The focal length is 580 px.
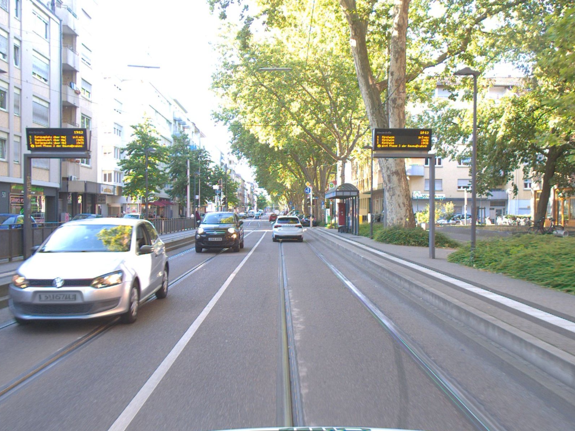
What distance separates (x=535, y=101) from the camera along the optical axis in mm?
29850

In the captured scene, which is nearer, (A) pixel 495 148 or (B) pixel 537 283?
(B) pixel 537 283

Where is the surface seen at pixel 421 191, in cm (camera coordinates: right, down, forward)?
(1638, -273, 7094)

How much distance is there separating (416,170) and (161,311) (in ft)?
208

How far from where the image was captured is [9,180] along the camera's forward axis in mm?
34415

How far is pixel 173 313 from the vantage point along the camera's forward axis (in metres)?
9.04

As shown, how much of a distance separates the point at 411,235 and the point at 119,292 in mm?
17747

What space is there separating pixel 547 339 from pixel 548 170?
106 feet

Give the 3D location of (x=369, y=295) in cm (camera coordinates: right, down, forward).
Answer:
(156, 146, 1106)

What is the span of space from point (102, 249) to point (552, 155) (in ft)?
105

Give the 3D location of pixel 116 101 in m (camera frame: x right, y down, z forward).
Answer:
(-20.16, -12.84, 68.85)

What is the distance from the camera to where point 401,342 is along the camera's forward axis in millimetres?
6970

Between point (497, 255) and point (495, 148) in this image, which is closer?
point (497, 255)

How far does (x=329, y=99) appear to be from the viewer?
4934 centimetres

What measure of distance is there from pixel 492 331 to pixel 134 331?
4520 millimetres

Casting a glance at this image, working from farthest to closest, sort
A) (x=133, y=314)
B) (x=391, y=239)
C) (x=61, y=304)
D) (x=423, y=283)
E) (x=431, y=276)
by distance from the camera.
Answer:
(x=391, y=239) → (x=431, y=276) → (x=423, y=283) → (x=133, y=314) → (x=61, y=304)

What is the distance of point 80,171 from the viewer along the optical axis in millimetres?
46866

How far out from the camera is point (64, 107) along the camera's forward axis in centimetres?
4592

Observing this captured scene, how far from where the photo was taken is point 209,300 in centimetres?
1020

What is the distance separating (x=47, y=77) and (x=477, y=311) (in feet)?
130

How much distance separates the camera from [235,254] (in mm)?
21850

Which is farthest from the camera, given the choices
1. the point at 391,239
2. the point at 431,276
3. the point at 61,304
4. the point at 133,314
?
the point at 391,239

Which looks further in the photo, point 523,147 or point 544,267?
point 523,147
